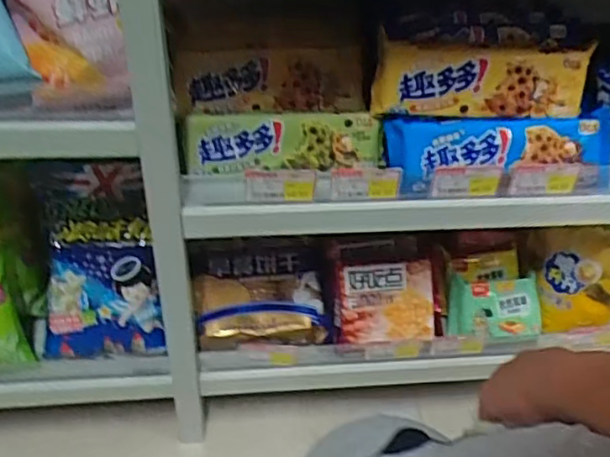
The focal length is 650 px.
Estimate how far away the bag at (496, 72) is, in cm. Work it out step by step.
Edges: (375, 70), (584, 85)
Physical size ≈ 21.4 cm
Size in pixels = √((584 - 375)² + (85 - 70)²) = 210 px
Depth = focal length × physical size / size in pixels = 650 × 21.4 / 210 = 66.2 cm
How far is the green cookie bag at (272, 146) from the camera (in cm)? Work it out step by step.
Edges: (185, 143), (381, 139)
Physical size ≈ 20.9 cm
Size in pixels = √((381 - 185)² + (143 - 139)²) = 196 px
Depth = focal length × physical size / size in pixels = 650 × 20.9 / 196 = 69.3 cm
